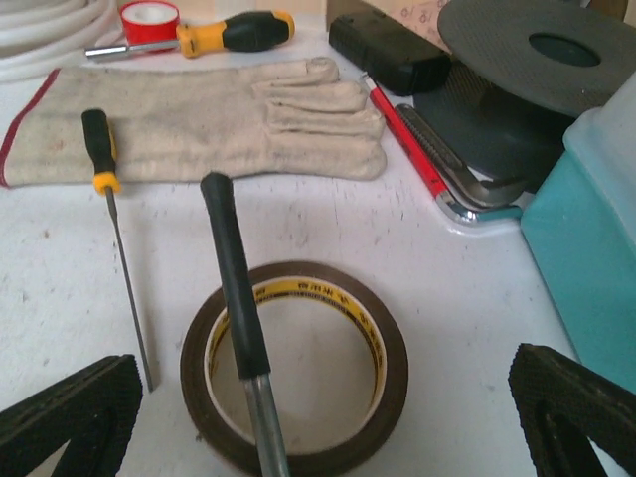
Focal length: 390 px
lateral correction for the tape roll at <149, 22>: left
tool tip to the tape roll at <149, 22> along axis: 31.5 cm
